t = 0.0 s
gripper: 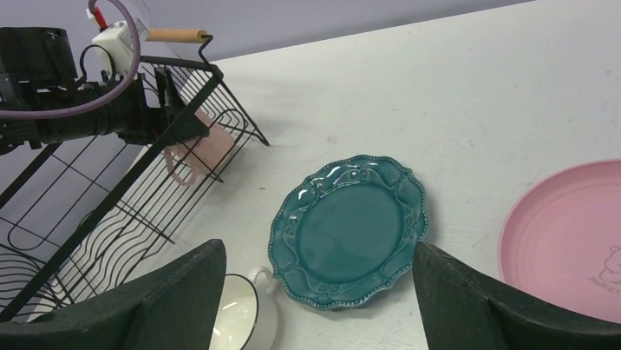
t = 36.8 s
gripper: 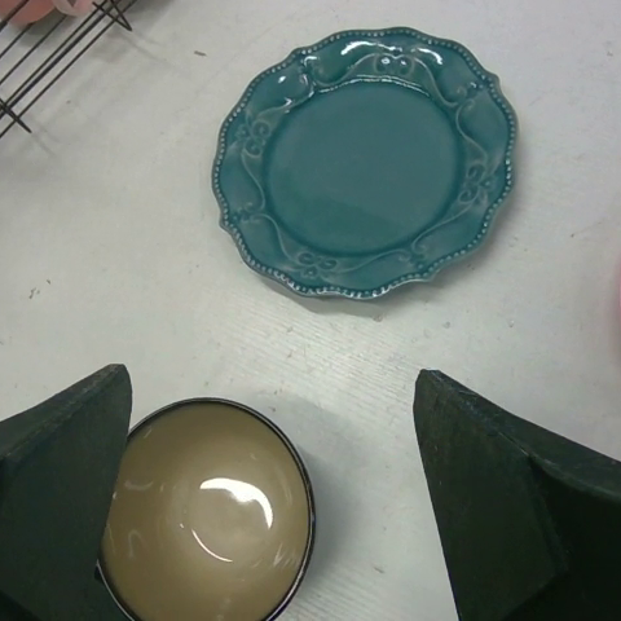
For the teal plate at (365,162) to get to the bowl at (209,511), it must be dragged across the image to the left.
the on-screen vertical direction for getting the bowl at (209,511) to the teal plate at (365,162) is up
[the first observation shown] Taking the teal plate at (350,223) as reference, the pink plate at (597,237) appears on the right side in the photo.
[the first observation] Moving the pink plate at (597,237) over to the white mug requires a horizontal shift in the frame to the left.
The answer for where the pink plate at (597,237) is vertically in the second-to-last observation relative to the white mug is up.
